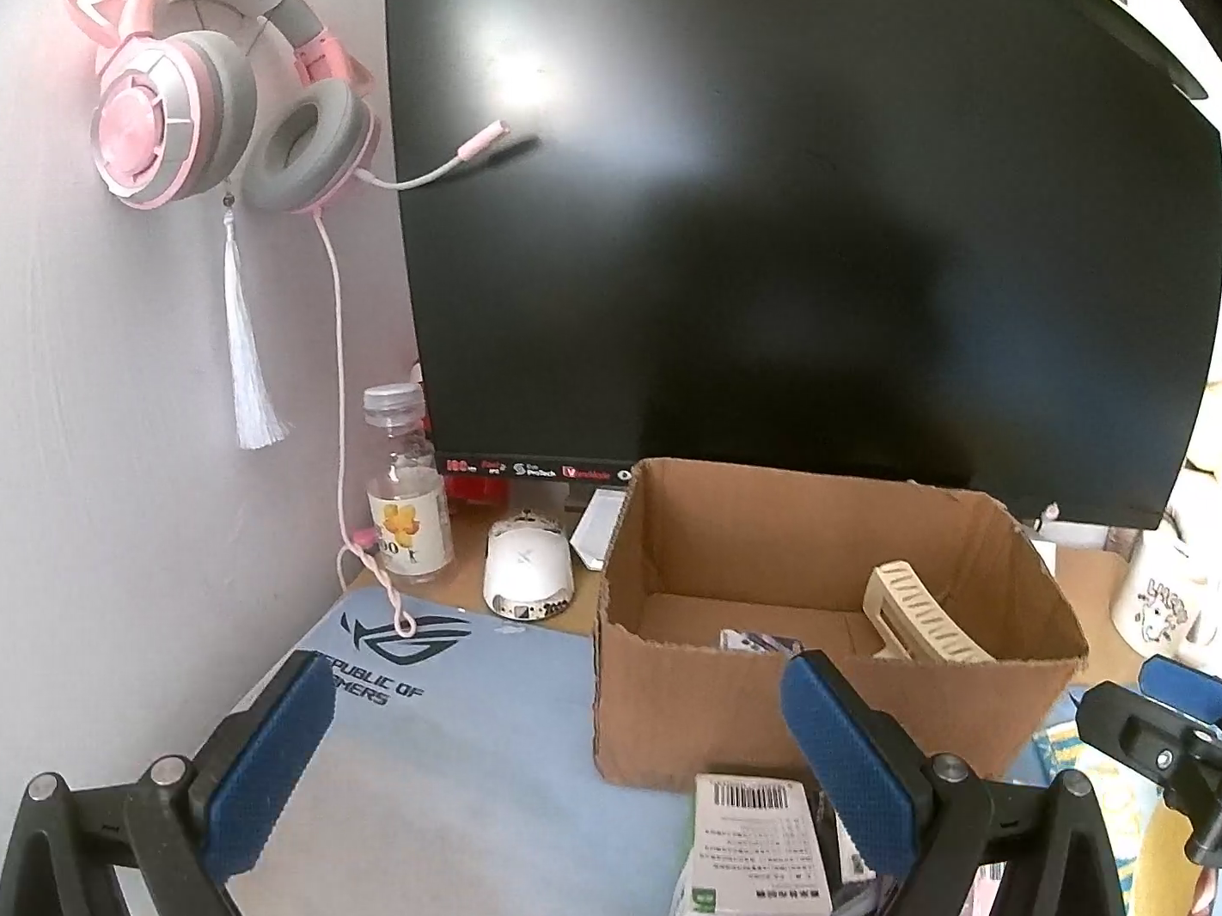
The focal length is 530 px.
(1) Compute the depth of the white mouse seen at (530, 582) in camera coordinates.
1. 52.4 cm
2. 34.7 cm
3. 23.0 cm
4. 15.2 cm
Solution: 2. 34.7 cm
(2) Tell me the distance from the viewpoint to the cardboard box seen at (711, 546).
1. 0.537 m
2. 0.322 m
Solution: 2. 0.322 m
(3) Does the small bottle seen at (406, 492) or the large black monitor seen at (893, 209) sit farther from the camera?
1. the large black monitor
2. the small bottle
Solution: 2. the small bottle
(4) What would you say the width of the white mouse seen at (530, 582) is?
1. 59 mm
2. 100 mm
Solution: 1. 59 mm
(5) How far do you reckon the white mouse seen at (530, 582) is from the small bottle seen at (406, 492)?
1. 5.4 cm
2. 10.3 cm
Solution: 2. 10.3 cm
